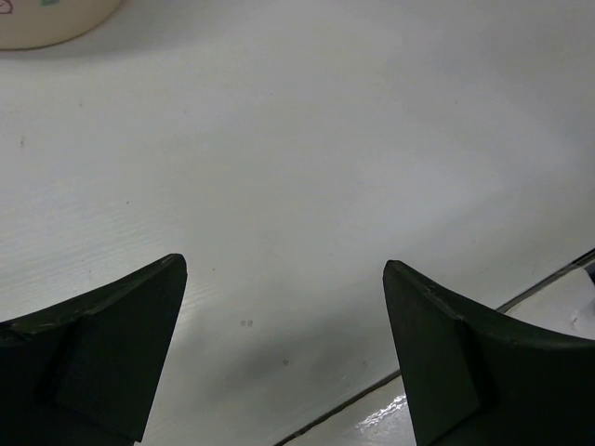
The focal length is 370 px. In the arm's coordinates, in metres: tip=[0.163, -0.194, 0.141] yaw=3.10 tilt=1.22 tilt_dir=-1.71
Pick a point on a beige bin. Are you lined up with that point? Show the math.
Beige bin: pixel (32, 23)
Where the gripper would land, going straight down: (242, 303)
Offset right in the image ≈ -0.167 m
Offset up in the image ≈ 0.189 m
Image right, in the arm's axes = (cos(yaw), sin(yaw)) = (cos(3.10), sin(3.10)) = (-0.999, 0.042)
Image up, in the arm's axes = (-sin(yaw), cos(yaw)) = (-0.042, -0.999)
Move = offset right × image right + offset up × image up = -0.167 × (-0.999, 0.042) + 0.189 × (-0.042, -0.999) = (0.159, -0.196) m
New position = tip + move = (0.163, -0.194) + (0.159, -0.196) = (0.322, -0.390) m
Length of the move = √(0.159² + (-0.196)²) = 0.252 m
Lined up (within 0.02 m)? 0.252 ≥ 0.02, so no
